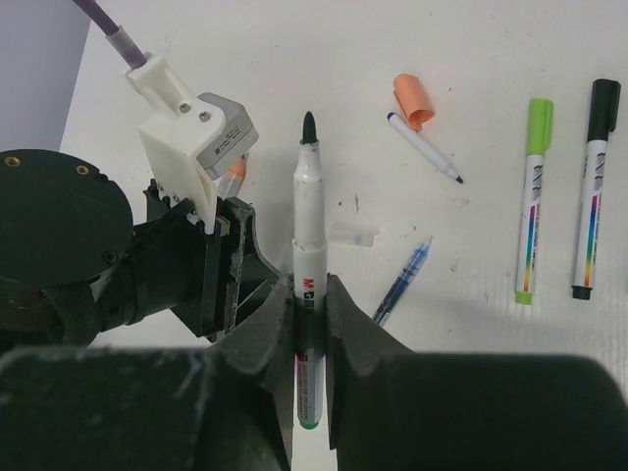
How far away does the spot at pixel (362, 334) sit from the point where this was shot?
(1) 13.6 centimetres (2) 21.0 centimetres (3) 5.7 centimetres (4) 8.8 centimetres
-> 4
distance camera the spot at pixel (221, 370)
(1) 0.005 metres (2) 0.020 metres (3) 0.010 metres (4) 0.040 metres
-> 4
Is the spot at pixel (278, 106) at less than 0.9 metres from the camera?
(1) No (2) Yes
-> 2
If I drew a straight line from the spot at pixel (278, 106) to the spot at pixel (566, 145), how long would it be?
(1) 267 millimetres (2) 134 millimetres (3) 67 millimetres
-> 1
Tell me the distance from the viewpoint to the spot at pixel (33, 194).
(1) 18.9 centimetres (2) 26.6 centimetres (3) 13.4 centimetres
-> 3
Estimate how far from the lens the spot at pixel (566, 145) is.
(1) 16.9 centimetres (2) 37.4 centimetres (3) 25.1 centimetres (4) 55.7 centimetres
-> 3
